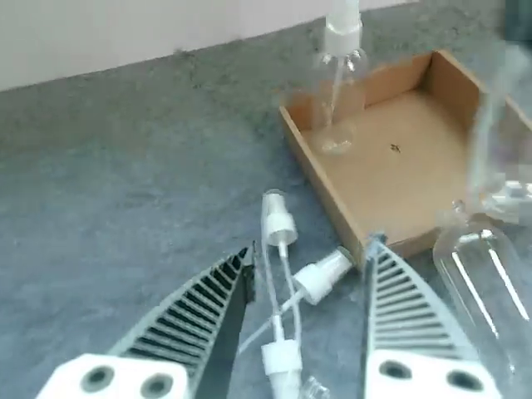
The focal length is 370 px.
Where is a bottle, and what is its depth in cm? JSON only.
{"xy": [341, 66], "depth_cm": 25.6}
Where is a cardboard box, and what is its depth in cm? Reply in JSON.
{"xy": [401, 174], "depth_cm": 30.7}
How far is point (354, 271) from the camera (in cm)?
26.6
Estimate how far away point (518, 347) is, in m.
0.227
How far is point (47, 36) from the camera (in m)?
0.400
